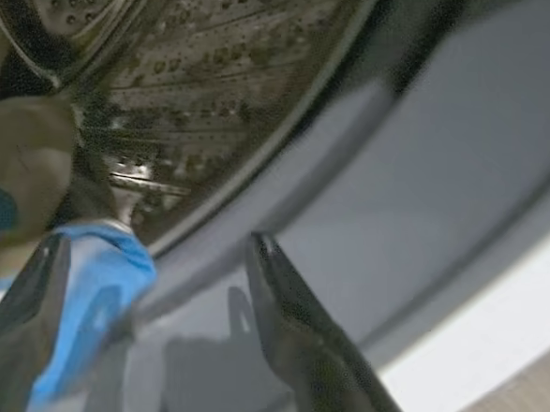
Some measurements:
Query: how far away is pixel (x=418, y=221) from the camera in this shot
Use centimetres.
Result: 15.0
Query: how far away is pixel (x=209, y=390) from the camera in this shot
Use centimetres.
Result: 16.1
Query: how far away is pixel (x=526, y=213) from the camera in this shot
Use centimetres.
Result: 13.1
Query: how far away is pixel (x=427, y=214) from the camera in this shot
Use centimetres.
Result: 14.9
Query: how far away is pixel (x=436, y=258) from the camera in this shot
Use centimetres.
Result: 14.6
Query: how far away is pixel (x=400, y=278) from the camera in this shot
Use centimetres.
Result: 15.1
